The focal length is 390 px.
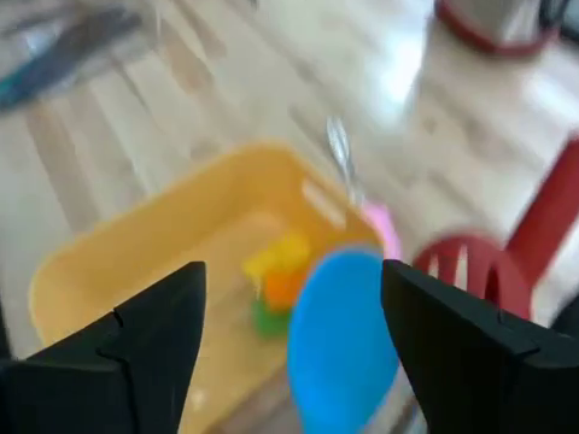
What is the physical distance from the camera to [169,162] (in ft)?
1.288

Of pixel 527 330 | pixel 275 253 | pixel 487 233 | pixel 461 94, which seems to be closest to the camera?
pixel 527 330

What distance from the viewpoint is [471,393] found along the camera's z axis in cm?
7.1

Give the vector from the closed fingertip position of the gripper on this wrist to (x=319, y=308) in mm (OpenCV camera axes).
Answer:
(11, 27, 89)

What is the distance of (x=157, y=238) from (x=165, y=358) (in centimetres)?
23.3

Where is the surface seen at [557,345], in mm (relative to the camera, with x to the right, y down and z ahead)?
(43, 21, 65)

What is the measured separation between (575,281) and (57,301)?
1.359 feet

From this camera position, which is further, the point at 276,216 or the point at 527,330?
the point at 276,216

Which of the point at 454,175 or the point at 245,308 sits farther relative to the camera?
the point at 454,175

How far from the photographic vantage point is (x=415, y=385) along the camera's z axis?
0.090 metres

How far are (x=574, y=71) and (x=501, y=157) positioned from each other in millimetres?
207

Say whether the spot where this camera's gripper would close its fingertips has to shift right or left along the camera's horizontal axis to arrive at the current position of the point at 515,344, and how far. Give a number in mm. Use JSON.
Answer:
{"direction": "right", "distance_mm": 32}

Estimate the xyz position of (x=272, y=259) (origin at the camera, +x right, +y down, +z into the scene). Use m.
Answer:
(-0.015, 0.036, 0.331)

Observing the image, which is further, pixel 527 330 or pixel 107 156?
pixel 107 156

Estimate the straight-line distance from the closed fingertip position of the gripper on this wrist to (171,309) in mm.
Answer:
43

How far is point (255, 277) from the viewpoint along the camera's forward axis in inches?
12.61

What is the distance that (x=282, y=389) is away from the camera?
284mm

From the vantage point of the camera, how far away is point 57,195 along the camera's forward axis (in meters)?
0.359

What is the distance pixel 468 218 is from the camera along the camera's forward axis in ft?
1.257

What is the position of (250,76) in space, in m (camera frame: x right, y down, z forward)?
(-0.048, -0.171, 0.476)

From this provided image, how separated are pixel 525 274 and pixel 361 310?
82 mm

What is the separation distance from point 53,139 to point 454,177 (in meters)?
0.417

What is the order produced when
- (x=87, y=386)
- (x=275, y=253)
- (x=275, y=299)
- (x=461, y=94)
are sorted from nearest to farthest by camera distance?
(x=87, y=386) < (x=275, y=299) < (x=275, y=253) < (x=461, y=94)

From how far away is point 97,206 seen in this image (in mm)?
356

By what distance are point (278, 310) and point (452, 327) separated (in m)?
0.234

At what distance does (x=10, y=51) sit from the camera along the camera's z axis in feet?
1.515

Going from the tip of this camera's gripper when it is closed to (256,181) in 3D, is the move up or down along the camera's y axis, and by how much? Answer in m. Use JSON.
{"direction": "up", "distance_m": 0.048}
